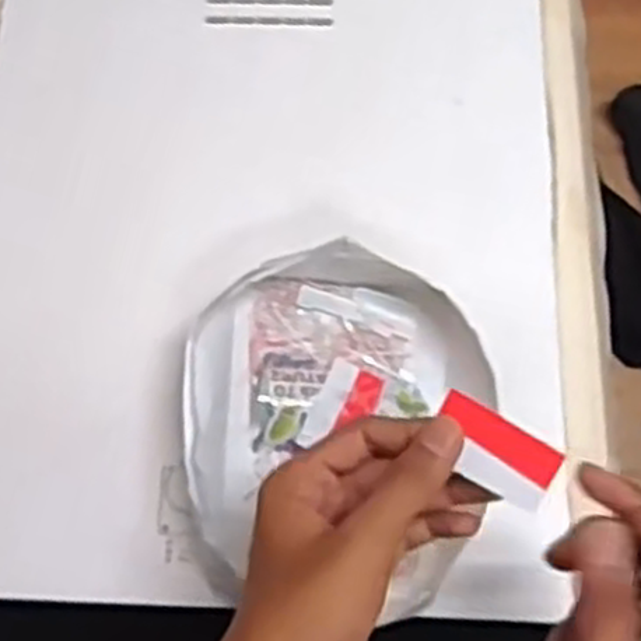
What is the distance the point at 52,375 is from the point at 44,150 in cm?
14.3

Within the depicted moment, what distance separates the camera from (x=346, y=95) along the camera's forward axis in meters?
0.642

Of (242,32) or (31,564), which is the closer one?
(31,564)

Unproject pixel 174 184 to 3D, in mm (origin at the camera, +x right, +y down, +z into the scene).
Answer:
(-91, -85, 625)

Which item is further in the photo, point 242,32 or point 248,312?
point 242,32

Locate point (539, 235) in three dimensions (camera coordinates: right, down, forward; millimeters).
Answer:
(129, -52, 628)

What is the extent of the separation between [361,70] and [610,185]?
0.862 feet

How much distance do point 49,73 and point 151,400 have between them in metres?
0.223

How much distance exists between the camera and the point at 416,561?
22.36 inches

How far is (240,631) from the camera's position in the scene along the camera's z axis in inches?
16.46

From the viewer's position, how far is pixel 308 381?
0.578 m

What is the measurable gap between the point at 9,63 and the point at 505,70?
1.040ft

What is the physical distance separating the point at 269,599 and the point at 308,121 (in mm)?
323

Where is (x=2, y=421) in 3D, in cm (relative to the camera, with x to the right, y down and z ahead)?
(-18.5, 5.8, 58.2)

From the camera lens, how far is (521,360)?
0.610 meters

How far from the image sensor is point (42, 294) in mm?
602

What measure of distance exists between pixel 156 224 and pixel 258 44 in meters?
0.139

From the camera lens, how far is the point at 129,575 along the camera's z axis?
56.5 cm

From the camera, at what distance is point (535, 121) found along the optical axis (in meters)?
0.642

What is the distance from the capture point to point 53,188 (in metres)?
0.617
